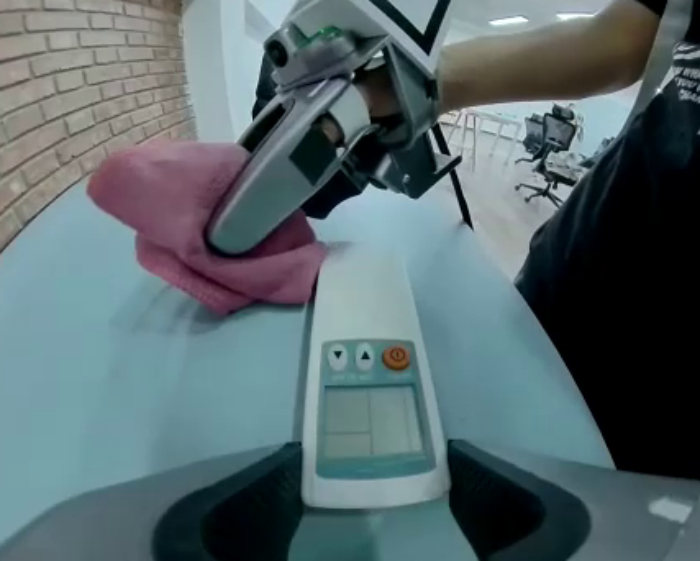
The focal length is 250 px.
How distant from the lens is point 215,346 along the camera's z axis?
0.429 feet

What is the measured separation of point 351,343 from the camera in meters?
0.109

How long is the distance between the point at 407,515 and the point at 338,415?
0.050 meters

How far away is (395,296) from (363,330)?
26mm

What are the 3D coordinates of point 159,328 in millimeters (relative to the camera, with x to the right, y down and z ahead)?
(-123, 27, 139)

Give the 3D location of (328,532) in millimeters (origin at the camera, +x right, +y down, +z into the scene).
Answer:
(-11, 94, 65)

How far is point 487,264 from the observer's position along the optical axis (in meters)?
0.193

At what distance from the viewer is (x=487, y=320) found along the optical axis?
0.148 m

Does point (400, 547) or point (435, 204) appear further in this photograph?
point (435, 204)

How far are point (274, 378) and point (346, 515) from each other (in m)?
0.072

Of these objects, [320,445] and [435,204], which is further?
[435,204]

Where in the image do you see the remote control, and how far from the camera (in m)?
(366, 402), 0.090 m

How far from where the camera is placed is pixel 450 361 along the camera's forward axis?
125 mm

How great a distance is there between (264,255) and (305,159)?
5.5cm

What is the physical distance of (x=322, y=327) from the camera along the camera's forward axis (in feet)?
0.384

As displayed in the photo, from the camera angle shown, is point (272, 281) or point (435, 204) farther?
point (435, 204)

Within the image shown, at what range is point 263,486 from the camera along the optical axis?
5.4cm

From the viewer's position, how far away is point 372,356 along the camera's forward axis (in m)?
0.104
